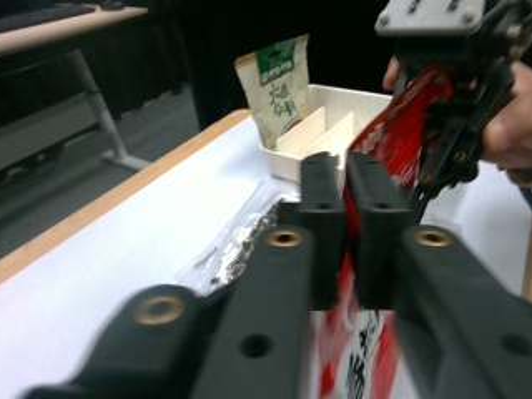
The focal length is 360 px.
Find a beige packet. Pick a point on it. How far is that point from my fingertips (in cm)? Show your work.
Where the fingertips would meet: at (330, 184), depth ≈ 10.8 cm
Beige packet: at (271, 68), depth ≈ 48.9 cm
Ahead = object depth − fingertip depth = 48.9 − 10.8 = 38.1 cm
Right of the fingertips ≈ -6.2 cm
Down from the fingertips ≈ -17.4 cm
Distance = √(ahead² + right² + down²) = √(38.1² + (-6.2)² + (-17.4)²) = 42.3 cm
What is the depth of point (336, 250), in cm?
8.9
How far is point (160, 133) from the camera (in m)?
2.204
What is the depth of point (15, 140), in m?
1.529
